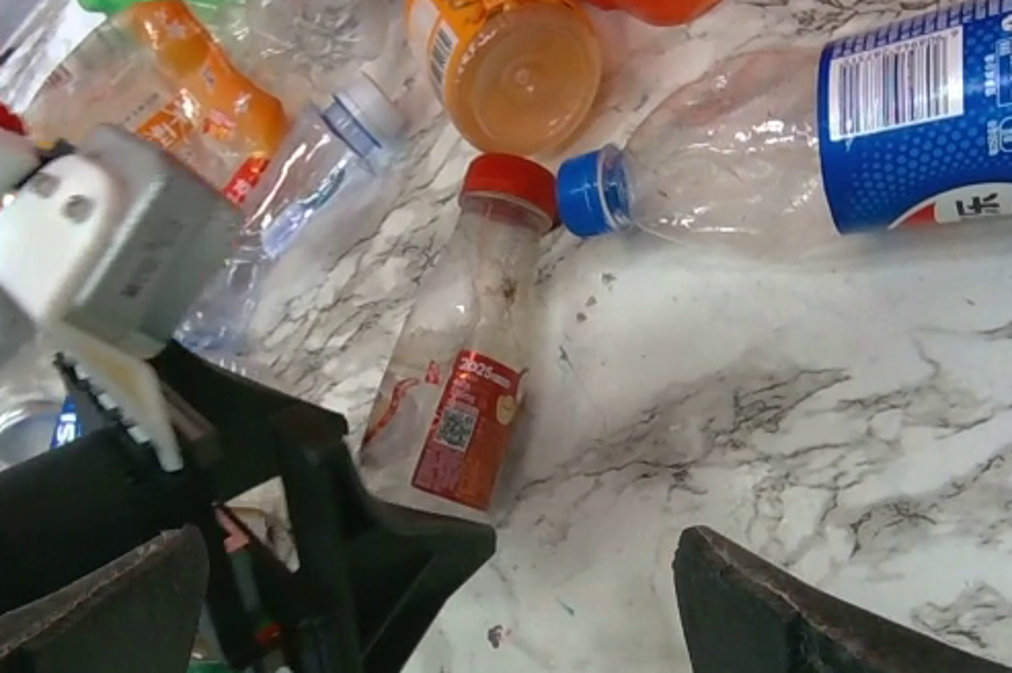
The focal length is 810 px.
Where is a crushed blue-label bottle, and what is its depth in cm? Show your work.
Position in the image: (969, 109)
Opposite edges: (961, 5), (991, 216)
Apparent size = √((991 − 961)² + (216 − 5)²) = 213 px
True size ≈ 5.7 cm
Depth = focal length × true size / apparent size = 810 × 5.7 / 213 = 21.7 cm
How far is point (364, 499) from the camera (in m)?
0.21
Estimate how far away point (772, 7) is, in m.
0.30
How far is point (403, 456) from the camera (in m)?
0.30
